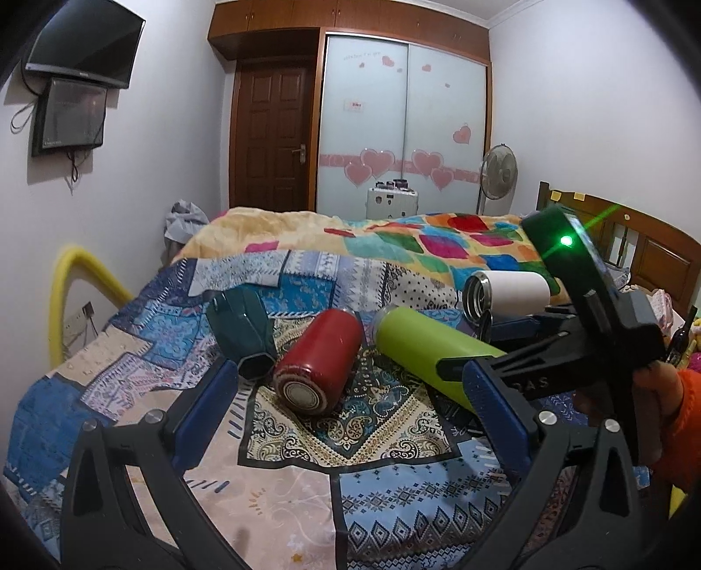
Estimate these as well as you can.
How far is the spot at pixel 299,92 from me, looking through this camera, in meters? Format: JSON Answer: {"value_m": 2.218}
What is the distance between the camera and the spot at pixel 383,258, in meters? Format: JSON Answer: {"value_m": 0.655}
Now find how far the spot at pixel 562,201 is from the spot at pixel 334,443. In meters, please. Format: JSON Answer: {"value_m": 1.798}
